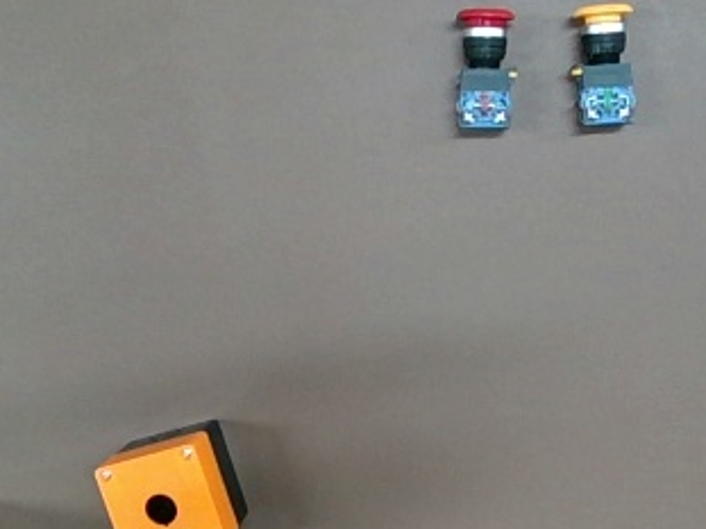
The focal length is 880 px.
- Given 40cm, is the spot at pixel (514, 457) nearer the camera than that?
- no
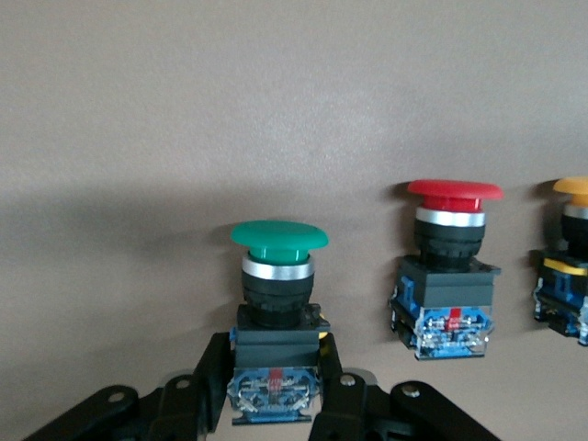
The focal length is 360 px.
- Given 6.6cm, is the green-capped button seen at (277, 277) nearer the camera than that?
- no
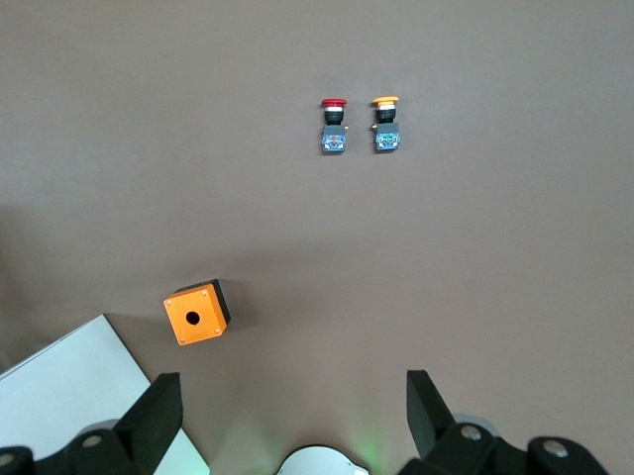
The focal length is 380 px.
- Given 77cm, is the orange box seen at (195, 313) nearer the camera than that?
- yes
